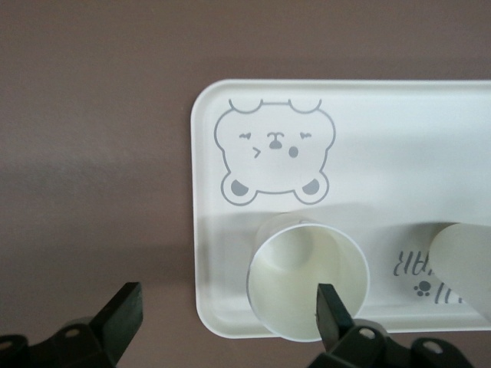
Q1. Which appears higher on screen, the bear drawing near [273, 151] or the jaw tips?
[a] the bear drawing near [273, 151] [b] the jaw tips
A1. a

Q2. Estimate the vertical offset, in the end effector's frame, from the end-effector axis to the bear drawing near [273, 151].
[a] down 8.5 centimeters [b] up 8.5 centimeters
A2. b

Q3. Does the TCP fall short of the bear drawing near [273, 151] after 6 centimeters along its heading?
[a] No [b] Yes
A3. b

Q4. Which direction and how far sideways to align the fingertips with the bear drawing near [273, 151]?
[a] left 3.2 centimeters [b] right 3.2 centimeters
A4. b

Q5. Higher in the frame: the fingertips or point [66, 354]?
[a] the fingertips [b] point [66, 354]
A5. a

